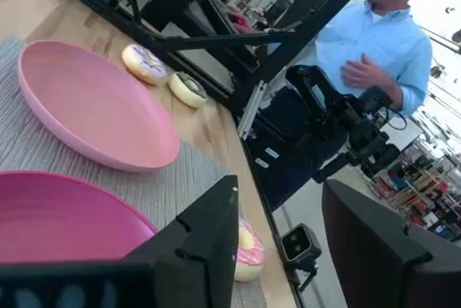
Question for the scene: gripper goes 0.3 meters ahead in its facing direction — is the pink-iced donut at pixel 249,246 still beyond it?
Answer: no
quick check: the pink-iced donut at pixel 249,246 left or right of the tool tip
Answer: left
